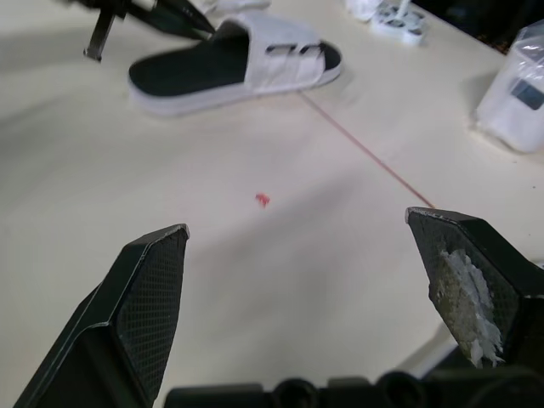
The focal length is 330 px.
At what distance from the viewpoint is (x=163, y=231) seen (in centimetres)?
9.3

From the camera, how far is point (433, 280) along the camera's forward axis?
87mm

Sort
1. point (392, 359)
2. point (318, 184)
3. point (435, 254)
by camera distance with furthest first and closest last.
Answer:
point (318, 184) > point (392, 359) > point (435, 254)

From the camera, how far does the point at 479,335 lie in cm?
6.8

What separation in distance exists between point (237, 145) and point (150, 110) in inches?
3.55

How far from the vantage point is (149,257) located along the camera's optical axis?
7.4cm

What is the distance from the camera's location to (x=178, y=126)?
30.6cm

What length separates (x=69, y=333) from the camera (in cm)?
5.8

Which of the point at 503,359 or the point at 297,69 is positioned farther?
the point at 297,69

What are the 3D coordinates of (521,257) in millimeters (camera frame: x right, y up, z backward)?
(49, -10, -65)

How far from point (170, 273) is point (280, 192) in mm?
202

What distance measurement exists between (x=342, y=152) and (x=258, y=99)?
4.13 inches

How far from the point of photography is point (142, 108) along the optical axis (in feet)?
1.02

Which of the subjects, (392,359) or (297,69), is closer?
(392,359)

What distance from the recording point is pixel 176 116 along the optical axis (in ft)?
1.03

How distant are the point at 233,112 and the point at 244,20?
0.10m

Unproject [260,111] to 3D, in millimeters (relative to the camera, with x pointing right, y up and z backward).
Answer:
(-14, 97, -338)

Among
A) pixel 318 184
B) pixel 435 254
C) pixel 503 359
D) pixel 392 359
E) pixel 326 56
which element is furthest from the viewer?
pixel 326 56

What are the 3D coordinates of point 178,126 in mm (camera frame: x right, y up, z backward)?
(-89, 75, -306)

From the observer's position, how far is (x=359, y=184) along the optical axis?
12.03 inches

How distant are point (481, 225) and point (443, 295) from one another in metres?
0.02

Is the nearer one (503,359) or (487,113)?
(503,359)

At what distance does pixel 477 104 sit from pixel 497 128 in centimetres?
9.1
